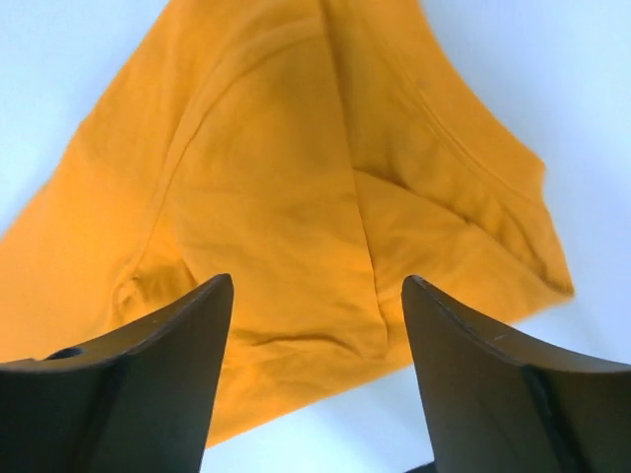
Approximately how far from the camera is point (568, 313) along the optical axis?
0.226 metres

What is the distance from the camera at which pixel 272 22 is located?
18.7 centimetres

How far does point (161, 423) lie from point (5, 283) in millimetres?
307

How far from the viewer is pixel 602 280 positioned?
0.216 m

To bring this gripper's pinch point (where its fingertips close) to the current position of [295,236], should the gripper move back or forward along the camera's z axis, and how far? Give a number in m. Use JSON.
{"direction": "forward", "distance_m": 0.076}

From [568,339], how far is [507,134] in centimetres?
13.7

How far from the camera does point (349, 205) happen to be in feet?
0.698

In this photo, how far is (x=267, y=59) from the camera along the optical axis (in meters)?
0.191

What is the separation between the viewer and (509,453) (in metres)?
0.070

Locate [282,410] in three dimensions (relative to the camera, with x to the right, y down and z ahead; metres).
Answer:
(-0.026, 0.130, 0.278)

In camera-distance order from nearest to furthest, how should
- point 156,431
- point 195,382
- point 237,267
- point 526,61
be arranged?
point 156,431
point 195,382
point 526,61
point 237,267

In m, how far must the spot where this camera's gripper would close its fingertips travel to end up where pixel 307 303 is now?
0.097

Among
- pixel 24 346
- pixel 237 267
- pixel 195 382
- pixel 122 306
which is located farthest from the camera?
pixel 24 346

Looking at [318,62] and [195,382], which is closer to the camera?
[195,382]

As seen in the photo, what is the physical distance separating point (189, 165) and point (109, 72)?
0.277 feet

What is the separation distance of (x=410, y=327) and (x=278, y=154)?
0.386 ft

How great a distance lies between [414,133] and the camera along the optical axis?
0.639ft

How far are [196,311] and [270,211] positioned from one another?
12.0 cm

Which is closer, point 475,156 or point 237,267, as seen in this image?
point 475,156

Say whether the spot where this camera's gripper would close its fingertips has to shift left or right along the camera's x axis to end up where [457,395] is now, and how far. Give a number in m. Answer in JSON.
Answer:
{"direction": "right", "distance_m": 0.035}

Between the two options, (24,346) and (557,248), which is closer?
(557,248)

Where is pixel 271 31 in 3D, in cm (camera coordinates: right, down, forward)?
(-2.2, -9.9, 18.6)

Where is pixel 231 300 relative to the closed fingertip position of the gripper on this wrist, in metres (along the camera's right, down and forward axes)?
(-0.033, 0.009, 0.000)

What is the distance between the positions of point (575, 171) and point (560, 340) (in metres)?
0.105

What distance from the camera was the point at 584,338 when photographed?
0.748 feet

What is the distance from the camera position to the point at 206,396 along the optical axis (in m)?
0.117

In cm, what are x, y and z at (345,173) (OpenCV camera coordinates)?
(1.5, -3.2, 20.7)
